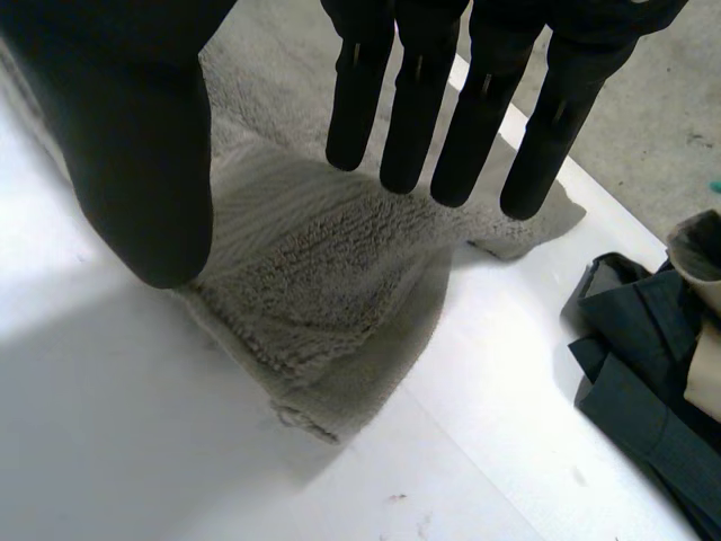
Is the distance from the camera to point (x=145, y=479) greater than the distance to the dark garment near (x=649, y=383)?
no

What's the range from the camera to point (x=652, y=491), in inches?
Depth: 7.9 in.

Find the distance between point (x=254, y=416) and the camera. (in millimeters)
About 125 mm from the camera.

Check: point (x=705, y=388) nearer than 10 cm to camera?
no

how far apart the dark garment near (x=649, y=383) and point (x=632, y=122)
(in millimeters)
Just about 451 mm.

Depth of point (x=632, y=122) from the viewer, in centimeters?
About 54.5 cm.

